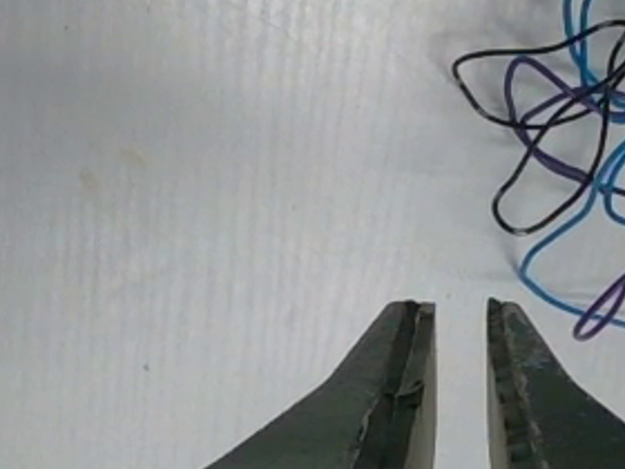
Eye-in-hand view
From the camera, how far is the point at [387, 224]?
10.0 inches
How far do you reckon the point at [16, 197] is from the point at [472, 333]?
4.9 inches
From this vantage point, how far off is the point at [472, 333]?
10.7 inches
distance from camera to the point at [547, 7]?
9.6 inches
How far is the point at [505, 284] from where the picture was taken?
10.6 inches
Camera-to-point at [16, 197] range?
9.1 inches
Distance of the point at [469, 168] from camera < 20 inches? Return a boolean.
true
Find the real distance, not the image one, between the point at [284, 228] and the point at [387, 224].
1.1 inches
